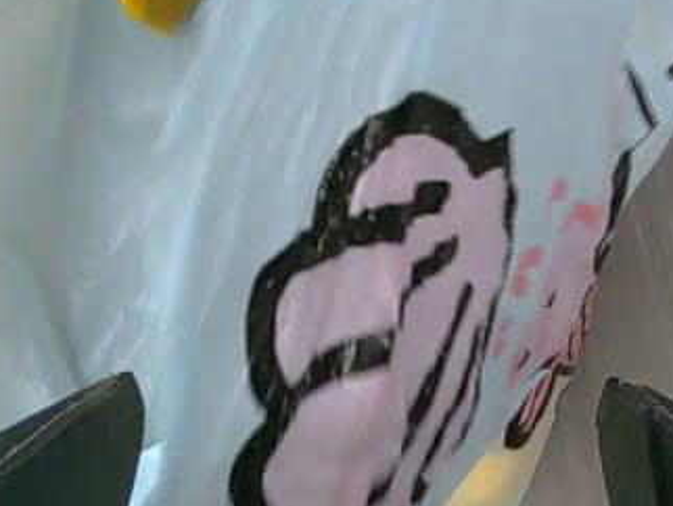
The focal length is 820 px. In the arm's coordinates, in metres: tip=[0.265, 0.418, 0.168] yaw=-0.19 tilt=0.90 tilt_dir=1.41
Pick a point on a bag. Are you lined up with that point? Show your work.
Bag: at (30, 182)
Going straight down, the gripper lands at: (394, 364)
Offset right in the picture ~ -0.135 m
Offset up in the picture ~ 0.066 m
Picture right, in the arm's axes = (cos(yaw), sin(yaw)) = (cos(-0.19), sin(-0.19)) = (0.982, -0.189)
Picture up, in the arm's axes = (-sin(yaw), cos(yaw)) = (0.189, 0.982)
Move = offset right * picture right + offset up * picture up = -0.135 * (0.982, -0.189) + 0.066 * (0.189, 0.982) = (-0.120, 0.090) m
Target = tip + move = (0.265, 0.418) + (-0.120, 0.090) = (0.145, 0.508) m
Length of the move = sqrt((-0.120)**2 + 0.090**2) = 0.150 m
Lined up (within 0.02 m)? 0.150 >= 0.02, so no
